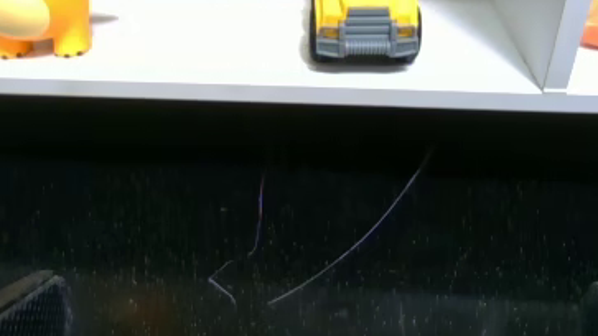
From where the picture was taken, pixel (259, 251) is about 328 mm away.
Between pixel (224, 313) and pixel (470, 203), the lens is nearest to pixel (224, 313).
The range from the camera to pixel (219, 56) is 323 mm.
